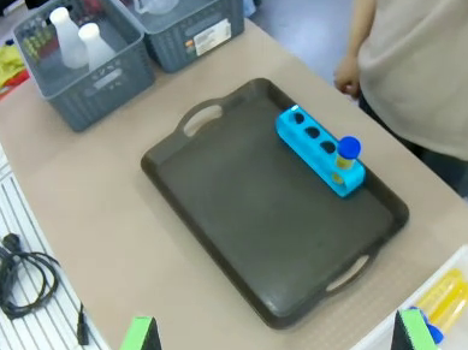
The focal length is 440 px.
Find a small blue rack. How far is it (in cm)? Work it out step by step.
Position in the image: (306, 136)
Opposite edges: (283, 112), (358, 187)
Size in the image = √((358 − 283)² + (187 − 112)²) = 106 px
True size ≈ 17.7 cm
Depth = focal length × true size / size in the image = 440 × 17.7 / 106 = 73.5 cm
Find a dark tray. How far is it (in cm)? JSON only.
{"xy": [291, 242], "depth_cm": 68.2}
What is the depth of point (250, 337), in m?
0.63
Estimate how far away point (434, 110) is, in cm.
70.6
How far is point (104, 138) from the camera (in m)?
0.81
